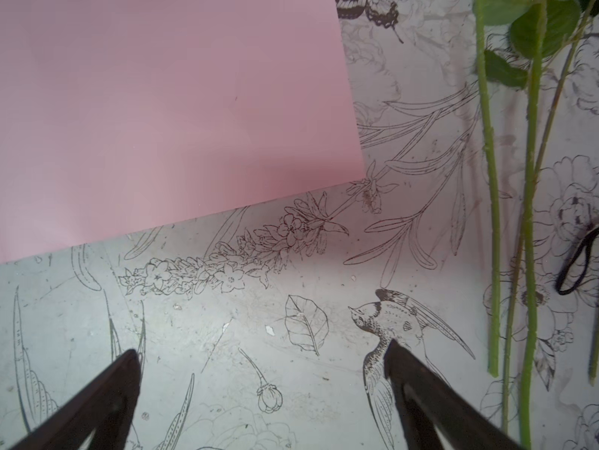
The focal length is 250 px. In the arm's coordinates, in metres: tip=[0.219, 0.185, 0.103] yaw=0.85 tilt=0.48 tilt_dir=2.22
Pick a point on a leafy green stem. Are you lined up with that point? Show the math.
Leafy green stem: at (494, 333)
Spot straight below the gripper: (248, 292)
Gap right in the image ≈ 0.210 m
Gap up in the image ≈ -0.042 m
Image right, in the arm's axes = (cos(yaw), sin(yaw)) = (cos(0.85), sin(0.85)) = (0.660, 0.751)
Image up, in the arm's axes = (-sin(yaw), cos(yaw)) = (-0.751, 0.660)
Move = gap right · image right + gap up · image up = 0.210 · (0.660, 0.751) + (-0.042) · (-0.751, 0.660) = (0.170, 0.130) m
Target = tip + move = (0.219, 0.185) + (0.170, 0.130) = (0.389, 0.315) m
Distance to move = √(0.170² + 0.130²) = 0.214 m
Lined up (within 0.02 m)? 0.214 ≥ 0.02, so no
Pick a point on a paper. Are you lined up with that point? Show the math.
Paper: at (105, 119)
Spot straight below the gripper: (248, 292)
Gap right in the image ≈ -0.097 m
Gap up in the image ≈ 0.115 m
Image right, in the arm's axes = (cos(yaw), sin(yaw)) = (cos(0.85), sin(0.85)) = (0.660, 0.751)
Image up, in the arm's axes = (-sin(yaw), cos(yaw)) = (-0.751, 0.660)
Move = gap right · image right + gap up · image up = -0.097 · (0.660, 0.751) + 0.115 · (-0.751, 0.660) = (-0.150, 0.003) m
Target = tip + move = (0.219, 0.185) + (-0.150, 0.003) = (0.069, 0.188) m
Distance to move = √((-0.150)² + 0.003²) = 0.150 m
Lined up (within 0.02 m)? 0.150 ≥ 0.02, so no
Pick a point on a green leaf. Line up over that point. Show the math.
Green leaf: at (501, 72)
Spot straight below the gripper: (248, 292)
Gap right in the image ≈ 0.213 m
Gap up in the image ≈ 0.165 m
Image right, in the arm's axes = (cos(yaw), sin(yaw)) = (cos(0.85), sin(0.85)) = (0.660, 0.751)
Image up, in the arm's axes = (-sin(yaw), cos(yaw)) = (-0.751, 0.660)
Move = gap right · image right + gap up · image up = 0.213 · (0.660, 0.751) + 0.165 · (-0.751, 0.660) = (0.017, 0.269) m
Target = tip + move = (0.219, 0.185) + (0.017, 0.269) = (0.236, 0.454) m
Distance to move = √(0.017² + 0.269²) = 0.270 m
Lined up already (within 0.02 m)? 0.270 ≥ 0.02, so no
